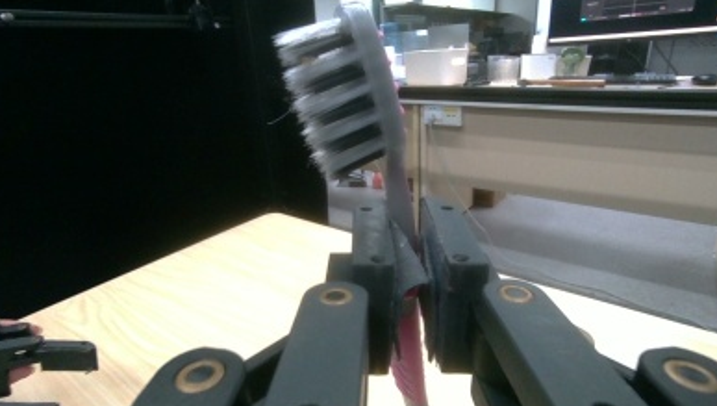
From the lens, the point at 575,238 is about 1.94 m away.
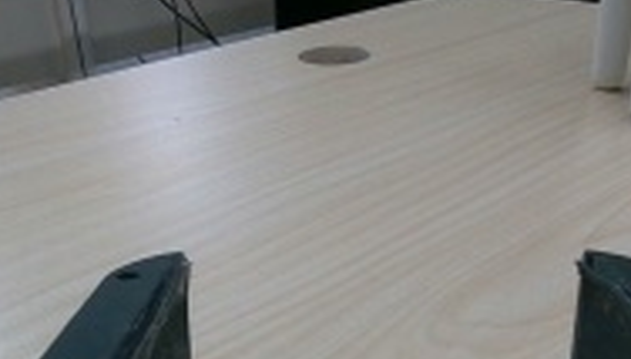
From the lens, the point at 505,21 is about 0.57 m away.
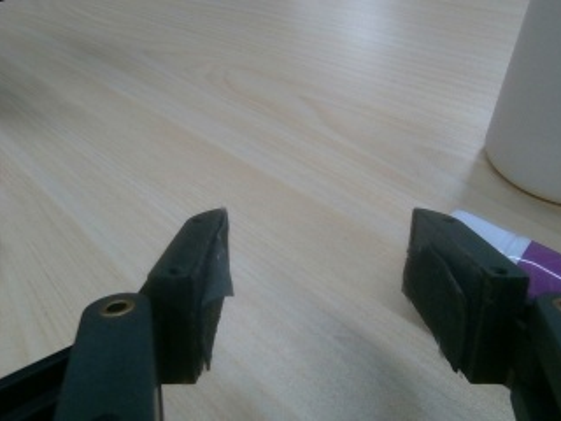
From the lens, the point at 388,34 is about 0.31 m away.
